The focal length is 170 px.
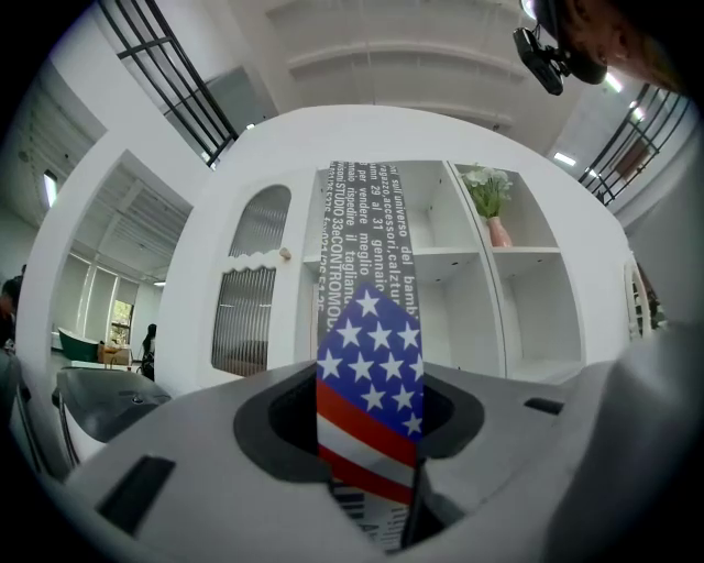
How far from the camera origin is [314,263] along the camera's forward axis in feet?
1.184

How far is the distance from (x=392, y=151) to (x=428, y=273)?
2.380 ft

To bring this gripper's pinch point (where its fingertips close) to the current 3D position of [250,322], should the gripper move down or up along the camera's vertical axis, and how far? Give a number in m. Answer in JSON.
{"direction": "down", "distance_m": 0.040}

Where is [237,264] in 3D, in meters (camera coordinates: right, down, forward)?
(-0.295, -0.038, 0.369)

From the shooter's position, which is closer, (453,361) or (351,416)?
(351,416)

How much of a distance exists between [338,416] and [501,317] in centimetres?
35.0

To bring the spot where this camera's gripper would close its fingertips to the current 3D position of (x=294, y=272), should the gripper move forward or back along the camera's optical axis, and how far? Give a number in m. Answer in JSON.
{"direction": "forward", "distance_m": 0.226}

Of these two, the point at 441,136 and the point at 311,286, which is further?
the point at 441,136

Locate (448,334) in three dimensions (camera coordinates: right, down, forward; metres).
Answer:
(0.301, 0.176, 0.473)

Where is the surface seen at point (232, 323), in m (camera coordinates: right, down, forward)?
(-0.279, 0.102, 0.327)

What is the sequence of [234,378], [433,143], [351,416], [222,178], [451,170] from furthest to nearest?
[222,178]
[433,143]
[451,170]
[234,378]
[351,416]

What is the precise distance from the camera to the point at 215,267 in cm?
38.5

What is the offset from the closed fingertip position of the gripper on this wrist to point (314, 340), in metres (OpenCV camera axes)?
(-0.097, 0.084, 0.246)

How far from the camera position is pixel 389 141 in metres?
0.766

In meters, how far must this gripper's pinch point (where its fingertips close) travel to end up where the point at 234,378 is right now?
0.352

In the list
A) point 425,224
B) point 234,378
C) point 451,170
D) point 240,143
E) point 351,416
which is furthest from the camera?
point 240,143

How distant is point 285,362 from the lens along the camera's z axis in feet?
0.911

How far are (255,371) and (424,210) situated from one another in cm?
73.8

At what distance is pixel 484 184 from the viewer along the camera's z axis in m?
0.357

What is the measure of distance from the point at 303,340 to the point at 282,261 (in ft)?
0.580

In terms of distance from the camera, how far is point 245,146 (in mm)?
1169

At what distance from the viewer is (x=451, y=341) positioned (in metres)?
0.451

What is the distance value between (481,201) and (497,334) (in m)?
0.371

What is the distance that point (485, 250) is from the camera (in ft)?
0.988

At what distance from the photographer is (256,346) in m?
0.301

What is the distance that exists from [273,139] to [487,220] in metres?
1.631

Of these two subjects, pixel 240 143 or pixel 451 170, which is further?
pixel 240 143
